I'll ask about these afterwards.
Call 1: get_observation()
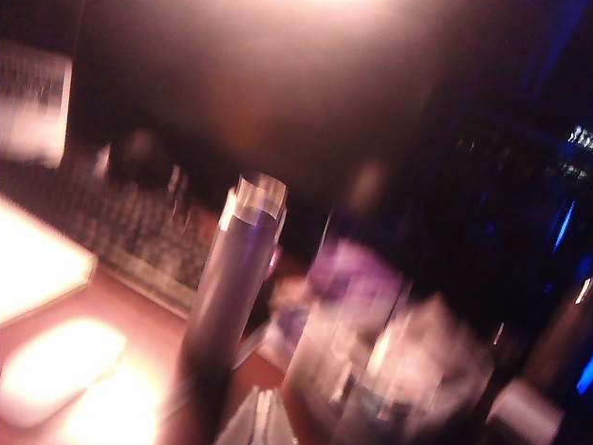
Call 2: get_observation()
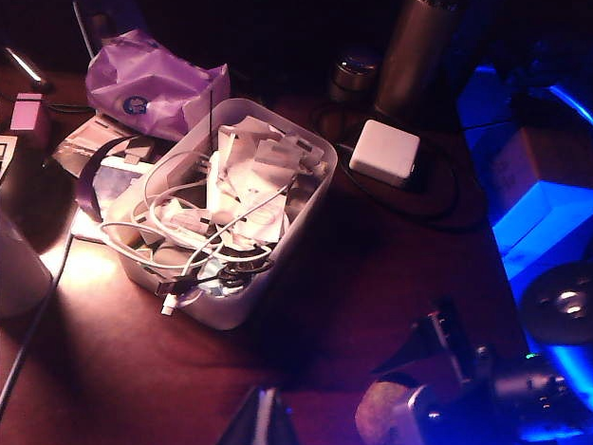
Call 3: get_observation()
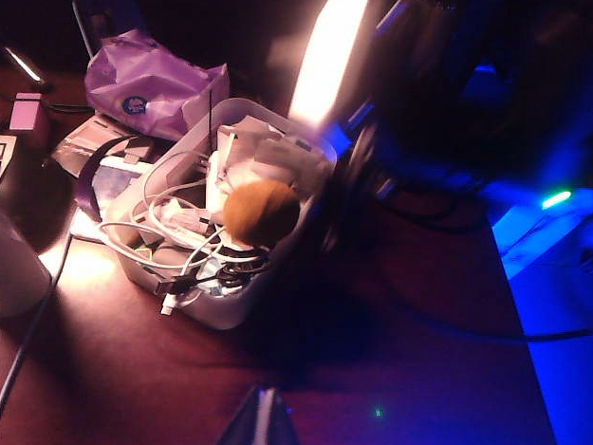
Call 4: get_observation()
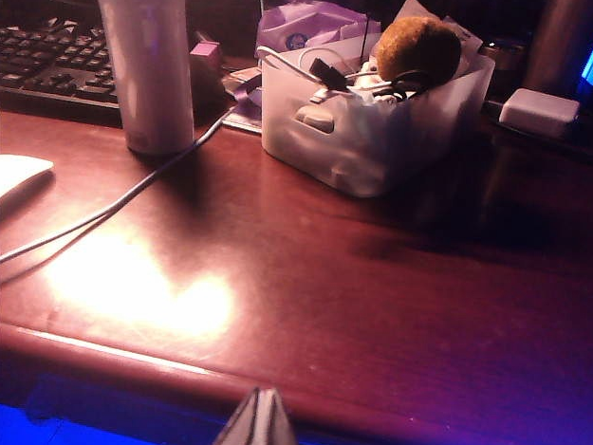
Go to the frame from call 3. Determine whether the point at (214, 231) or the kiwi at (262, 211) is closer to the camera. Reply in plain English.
Of the point at (214, 231) and the kiwi at (262, 211), the camera is closer to the kiwi at (262, 211).
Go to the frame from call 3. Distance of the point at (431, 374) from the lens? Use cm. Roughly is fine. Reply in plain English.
The camera sees the point at (431, 374) at a depth of 44 cm.
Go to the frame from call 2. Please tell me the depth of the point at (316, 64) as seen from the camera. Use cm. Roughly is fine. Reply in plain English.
In camera coordinates, the point at (316, 64) has a depth of 67 cm.
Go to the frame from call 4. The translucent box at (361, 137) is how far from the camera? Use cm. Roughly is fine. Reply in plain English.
The translucent box at (361, 137) has a depth from the camera of 35 cm.
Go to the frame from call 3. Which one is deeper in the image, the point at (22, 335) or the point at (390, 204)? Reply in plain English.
Checking the point at (390, 204) against the point at (22, 335), the farther from the camera turns out to be the point at (390, 204).
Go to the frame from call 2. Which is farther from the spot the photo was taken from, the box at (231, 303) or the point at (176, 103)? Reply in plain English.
Depth comparison of the box at (231, 303) and the point at (176, 103): the farther is the point at (176, 103).
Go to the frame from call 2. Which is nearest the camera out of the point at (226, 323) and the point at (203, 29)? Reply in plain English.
Of the point at (203, 29) and the point at (226, 323), the one nearer the lens is the point at (226, 323).
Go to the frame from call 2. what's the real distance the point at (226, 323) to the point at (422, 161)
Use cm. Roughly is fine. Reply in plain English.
Measured point to point, the point at (226, 323) and the point at (422, 161) are 35 cm apart.
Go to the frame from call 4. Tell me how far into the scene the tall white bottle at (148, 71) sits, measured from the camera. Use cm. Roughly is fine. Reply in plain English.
From the look of it, the tall white bottle at (148, 71) is 37 cm from the camera.
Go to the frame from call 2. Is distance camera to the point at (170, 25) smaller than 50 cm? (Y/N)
N
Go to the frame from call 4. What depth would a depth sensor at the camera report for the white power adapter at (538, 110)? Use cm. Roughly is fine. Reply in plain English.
The depth of the white power adapter at (538, 110) is 50 cm.
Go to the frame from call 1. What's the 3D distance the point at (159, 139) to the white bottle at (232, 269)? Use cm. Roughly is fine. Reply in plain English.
The segment joining the point at (159, 139) and the white bottle at (232, 269) has a length of 48 cm.
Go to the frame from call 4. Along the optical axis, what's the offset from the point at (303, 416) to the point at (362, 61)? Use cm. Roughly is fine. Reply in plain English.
The depth of the point at (362, 61) exceeds that of the point at (303, 416) by 29 cm.
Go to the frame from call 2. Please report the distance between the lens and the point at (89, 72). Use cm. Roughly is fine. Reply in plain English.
The distance between the lens and the point at (89, 72) is 49 cm.
